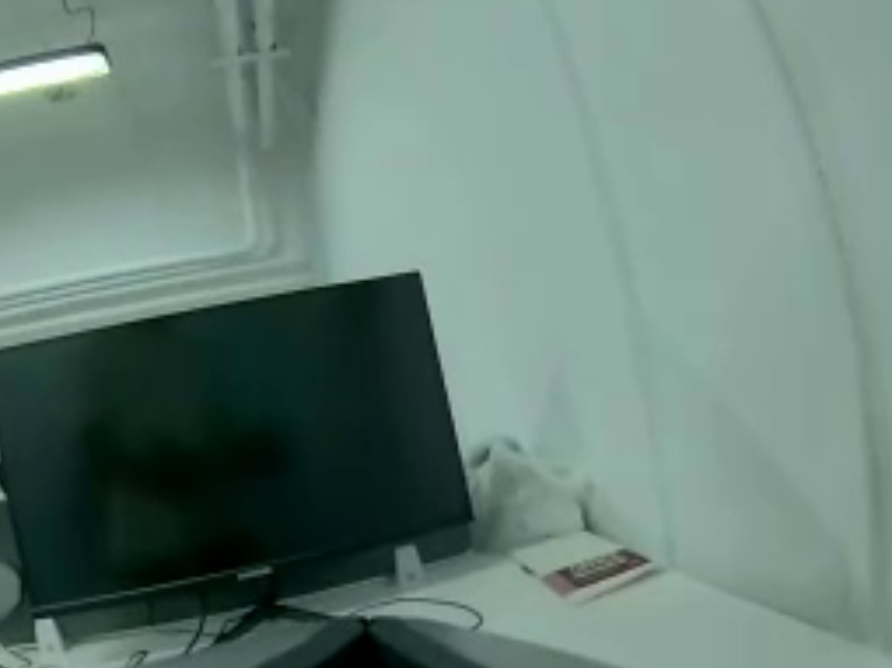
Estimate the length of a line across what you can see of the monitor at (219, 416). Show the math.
True span ≈ 33.7 cm
Opposite edges: (199, 308), (248, 569)
Span in the image = √((248 − 199)² + (569 − 308)²) = 266 px
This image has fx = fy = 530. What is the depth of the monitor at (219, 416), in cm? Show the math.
Depth = focal length × true span / span in the image = 530 × 33.7 / 266 = 67.1 cm
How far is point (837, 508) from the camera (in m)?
0.388
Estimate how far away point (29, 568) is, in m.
0.567
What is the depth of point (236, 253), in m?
3.039
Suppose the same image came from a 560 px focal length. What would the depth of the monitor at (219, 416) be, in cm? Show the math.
Depth = focal length × true span / span in the image = 560 × 33.7 / 266 = 70.9 cm
